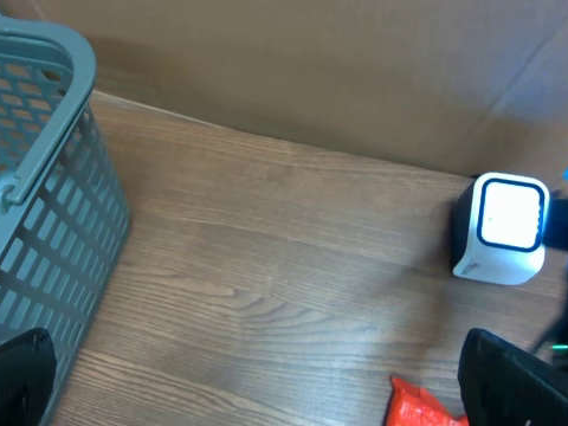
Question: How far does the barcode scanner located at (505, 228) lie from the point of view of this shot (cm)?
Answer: The depth of the barcode scanner located at (505, 228) is 49.2 centimetres.

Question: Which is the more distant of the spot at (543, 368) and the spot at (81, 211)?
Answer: Between the spot at (543, 368) and the spot at (81, 211), the one lying at greater depth is the spot at (81, 211).

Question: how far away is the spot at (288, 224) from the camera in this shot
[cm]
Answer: From the look of it, the spot at (288, 224) is 56.1 centimetres from the camera.

